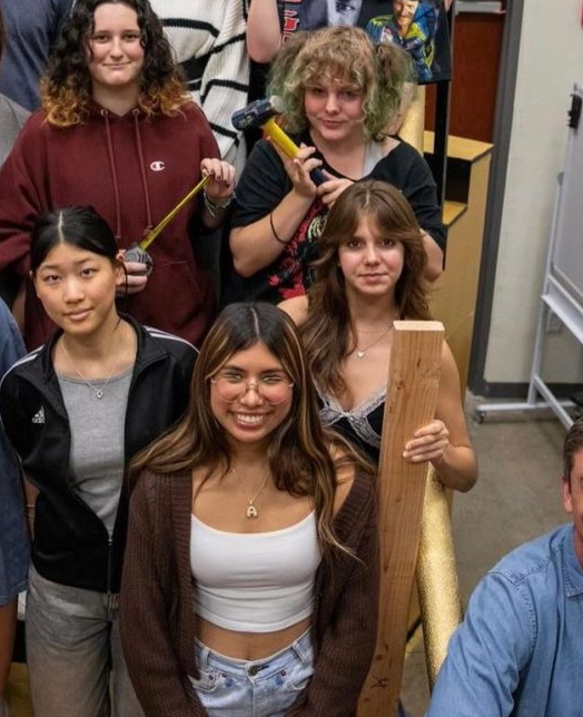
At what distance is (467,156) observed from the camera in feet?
14.9

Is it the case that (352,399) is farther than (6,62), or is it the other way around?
(6,62)

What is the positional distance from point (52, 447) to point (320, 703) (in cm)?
69

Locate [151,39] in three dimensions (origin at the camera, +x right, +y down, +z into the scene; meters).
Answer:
(-0.32, -0.73, 2.65)

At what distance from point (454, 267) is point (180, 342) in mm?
2328

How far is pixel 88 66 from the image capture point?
2.62 metres

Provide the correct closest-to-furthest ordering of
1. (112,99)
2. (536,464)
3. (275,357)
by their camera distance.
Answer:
(275,357), (112,99), (536,464)

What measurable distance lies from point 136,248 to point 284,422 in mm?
679

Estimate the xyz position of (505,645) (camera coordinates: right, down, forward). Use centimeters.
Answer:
(34, 45, 195)

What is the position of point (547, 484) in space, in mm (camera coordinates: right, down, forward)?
(1271, 624, 6063)

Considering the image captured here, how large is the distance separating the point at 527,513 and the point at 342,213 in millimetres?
3687

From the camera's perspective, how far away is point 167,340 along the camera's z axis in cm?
235

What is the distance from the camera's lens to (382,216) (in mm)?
2356

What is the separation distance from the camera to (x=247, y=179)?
9.16ft

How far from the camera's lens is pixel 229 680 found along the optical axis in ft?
7.33

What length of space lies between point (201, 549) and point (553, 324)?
4.90 meters

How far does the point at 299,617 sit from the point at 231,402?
1.47 ft

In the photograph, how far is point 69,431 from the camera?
7.41 ft

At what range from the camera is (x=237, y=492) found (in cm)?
216

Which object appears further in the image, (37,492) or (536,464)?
(536,464)

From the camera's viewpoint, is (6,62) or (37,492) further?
(6,62)

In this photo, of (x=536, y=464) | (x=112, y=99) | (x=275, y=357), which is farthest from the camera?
(x=536, y=464)

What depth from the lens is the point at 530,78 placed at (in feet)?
20.3
